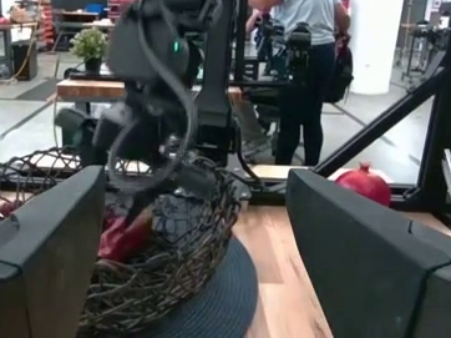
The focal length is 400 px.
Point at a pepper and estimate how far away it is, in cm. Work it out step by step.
Position in the image: (123, 240)
Endpoints: (121, 217), (131, 256)
Size in pixels = √((131 − 121)² + (256 − 217)²) = 40 px
Real size ≈ 4.8 cm
Depth = focal length × real size / size in pixels = 400 × 4.8 / 40 = 48.0 cm
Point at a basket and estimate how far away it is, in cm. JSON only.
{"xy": [141, 287], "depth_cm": 36.1}
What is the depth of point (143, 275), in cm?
35.3
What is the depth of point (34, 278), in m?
0.061
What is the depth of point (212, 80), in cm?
63.6
